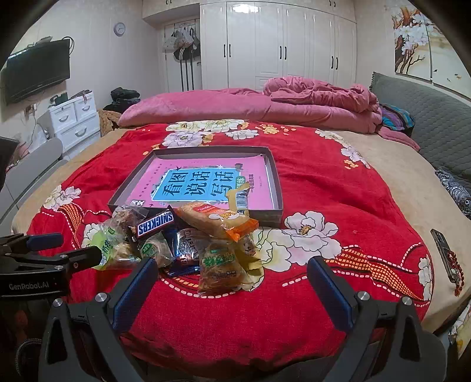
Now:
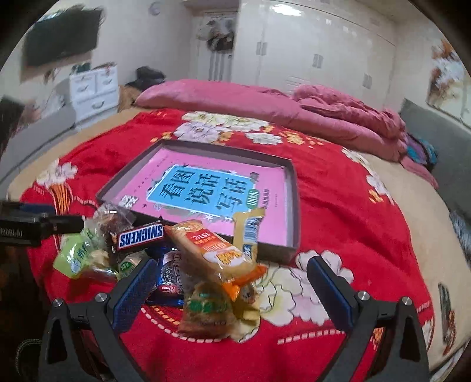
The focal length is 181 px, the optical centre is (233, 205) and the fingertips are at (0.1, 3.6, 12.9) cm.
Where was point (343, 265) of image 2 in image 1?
[327, 221]
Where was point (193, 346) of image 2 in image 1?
[213, 302]
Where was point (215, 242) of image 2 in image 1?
[216, 210]
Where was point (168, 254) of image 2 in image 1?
[180, 232]
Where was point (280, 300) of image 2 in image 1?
[277, 253]
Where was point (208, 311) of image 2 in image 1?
[220, 263]
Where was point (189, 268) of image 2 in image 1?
[199, 235]
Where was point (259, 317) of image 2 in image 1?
[262, 267]
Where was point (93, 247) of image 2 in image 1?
[115, 241]
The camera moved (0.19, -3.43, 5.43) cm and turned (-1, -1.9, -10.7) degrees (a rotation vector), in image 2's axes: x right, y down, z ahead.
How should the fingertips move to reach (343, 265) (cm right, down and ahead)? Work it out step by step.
Same point in image 1: (327, 221)
Lens distortion: too large to triangulate
Depth by eye ~ 20.3 cm
Right of the camera ~ 15.0 cm
Down from the camera ~ 8.1 cm
From the fingertips = (right, down, depth) - fingertips = (15.0, 8.1, 20.3) - (0.1, 3.6, 12.9) = (14.9, 4.5, 7.4) cm
Between the fingers? no
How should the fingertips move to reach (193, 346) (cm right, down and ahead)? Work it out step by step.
Same point in image 1: (213, 302)
Lens distortion: too large to triangulate
Depth by eye ~ 13.1 cm
Right of the camera ~ -3.8 cm
Down from the camera ~ 13.4 cm
From the fingertips = (right, down, depth) - fingertips = (-3.8, 13.4, 13.1) - (0.1, 3.6, 12.9) = (-3.9, 9.8, 0.2) cm
Between the fingers? no
